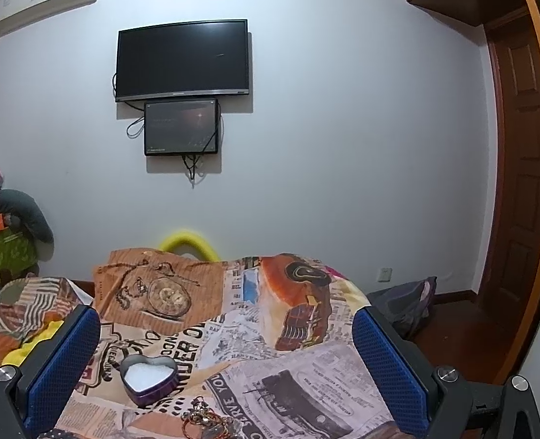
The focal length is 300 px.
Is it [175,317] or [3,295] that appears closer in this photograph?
[175,317]

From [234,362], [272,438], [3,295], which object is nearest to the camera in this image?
[272,438]

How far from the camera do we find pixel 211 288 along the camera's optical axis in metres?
0.91

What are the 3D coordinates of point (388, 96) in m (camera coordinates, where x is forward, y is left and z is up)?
(1.591, -0.728, 0.721)

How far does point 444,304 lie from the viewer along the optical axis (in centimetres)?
189.0

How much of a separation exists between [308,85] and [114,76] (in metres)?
1.10

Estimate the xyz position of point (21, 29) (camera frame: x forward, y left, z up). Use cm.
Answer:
(124.0, 165.7, 138.3)

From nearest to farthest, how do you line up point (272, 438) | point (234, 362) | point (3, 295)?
point (272, 438) < point (234, 362) < point (3, 295)

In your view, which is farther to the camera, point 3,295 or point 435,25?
point 435,25

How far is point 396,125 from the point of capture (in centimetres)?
162.8

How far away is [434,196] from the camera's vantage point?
174.0 centimetres

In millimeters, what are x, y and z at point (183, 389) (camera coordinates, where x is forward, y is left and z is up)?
(412, 129, -273)

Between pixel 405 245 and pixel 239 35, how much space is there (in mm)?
1559

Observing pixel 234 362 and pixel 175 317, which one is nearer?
pixel 234 362

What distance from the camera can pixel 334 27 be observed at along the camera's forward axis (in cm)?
148.4

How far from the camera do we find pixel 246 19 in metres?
1.37

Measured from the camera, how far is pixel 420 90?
1600 millimetres

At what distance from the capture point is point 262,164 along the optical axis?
5.264 ft

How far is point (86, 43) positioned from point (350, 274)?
2.17 metres

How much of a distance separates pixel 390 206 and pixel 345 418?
154.6cm

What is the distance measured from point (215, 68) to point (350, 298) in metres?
1.27

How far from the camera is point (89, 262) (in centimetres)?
161.7

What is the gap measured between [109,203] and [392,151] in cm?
168.7
